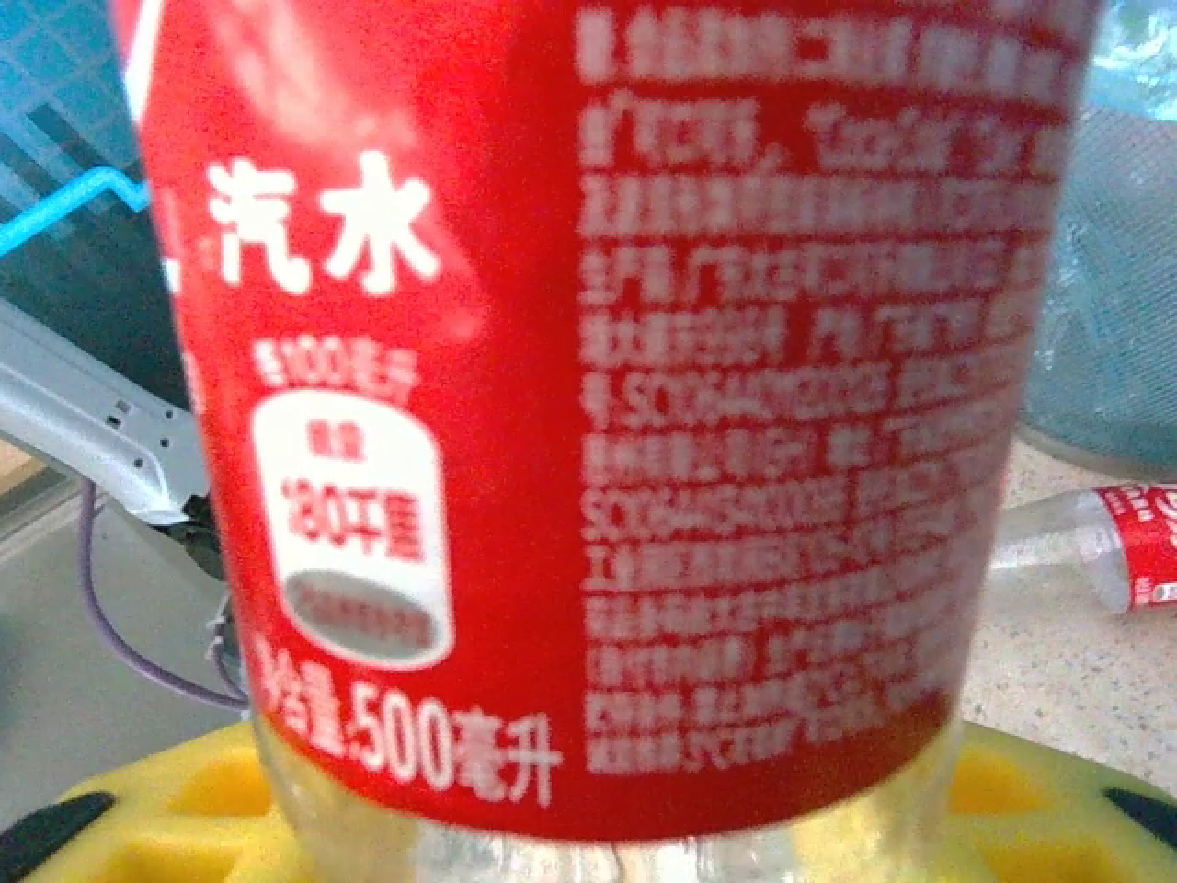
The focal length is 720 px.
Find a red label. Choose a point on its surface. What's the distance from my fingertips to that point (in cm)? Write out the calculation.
Where the fingertips would meet: pixel (601, 716), depth ≈ 9.3 cm
Red label: pixel (1142, 510), depth ≈ 31.9 cm
Forward = object depth - fingertip depth = 31.9 - 9.3 = 22.6 cm
Right of the fingertips ≈ 24.6 cm
Down from the fingertips ≈ -0.7 cm
Total distance = √(forward² + right² + down²) = √(22.6² + 24.6² + (-0.7)²) = 33.4 cm
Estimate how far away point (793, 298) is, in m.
0.048
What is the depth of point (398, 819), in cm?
6.0
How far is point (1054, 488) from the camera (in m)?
0.402
